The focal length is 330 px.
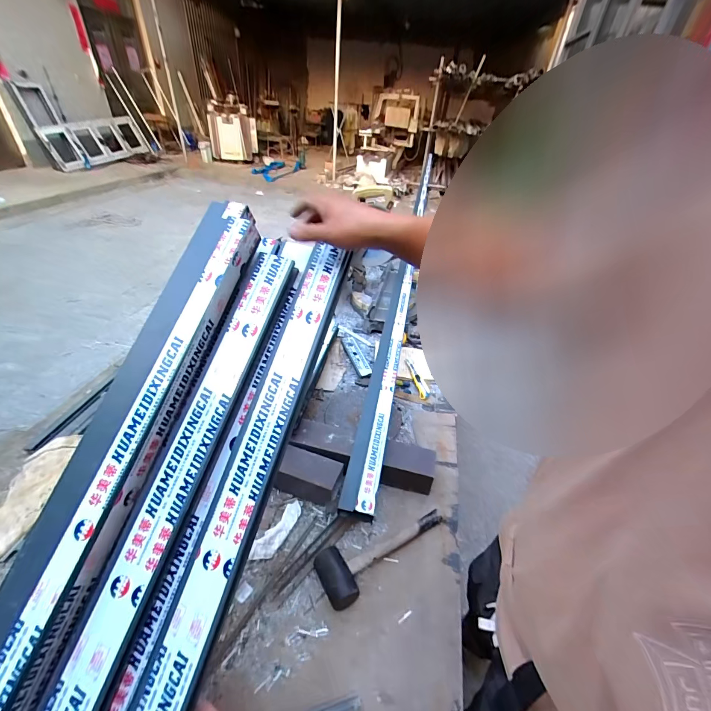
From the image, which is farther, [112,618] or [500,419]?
[500,419]

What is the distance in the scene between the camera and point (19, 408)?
181.2cm

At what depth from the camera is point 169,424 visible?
45.9 cm

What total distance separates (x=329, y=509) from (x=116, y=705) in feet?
1.489

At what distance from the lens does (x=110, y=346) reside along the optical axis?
2.278 metres

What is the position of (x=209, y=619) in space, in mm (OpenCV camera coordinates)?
(-177, 320, 400)

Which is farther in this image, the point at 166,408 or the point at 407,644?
the point at 407,644

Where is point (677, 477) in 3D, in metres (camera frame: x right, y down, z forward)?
(0.198, 0.075, 0.203)

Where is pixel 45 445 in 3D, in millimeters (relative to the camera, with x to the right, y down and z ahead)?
(-773, 225, 825)

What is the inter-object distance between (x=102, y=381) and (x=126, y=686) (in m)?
0.908

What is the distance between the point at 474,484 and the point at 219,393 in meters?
1.489

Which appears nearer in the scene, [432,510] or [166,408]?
[166,408]

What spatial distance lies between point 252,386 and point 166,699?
0.372 m

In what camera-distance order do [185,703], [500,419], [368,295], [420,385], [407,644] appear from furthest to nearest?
[500,419] > [368,295] > [420,385] > [407,644] > [185,703]

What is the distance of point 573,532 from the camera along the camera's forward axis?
0.953 feet

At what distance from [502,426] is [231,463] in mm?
1664

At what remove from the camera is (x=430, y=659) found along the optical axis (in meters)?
0.582

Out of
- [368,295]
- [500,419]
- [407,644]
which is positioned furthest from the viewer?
[500,419]

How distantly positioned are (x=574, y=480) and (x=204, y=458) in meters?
0.426

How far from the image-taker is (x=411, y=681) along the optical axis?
0.558 meters

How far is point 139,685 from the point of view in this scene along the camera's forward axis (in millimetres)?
388

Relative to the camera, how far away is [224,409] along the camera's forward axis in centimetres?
45.4

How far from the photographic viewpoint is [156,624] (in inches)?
16.06
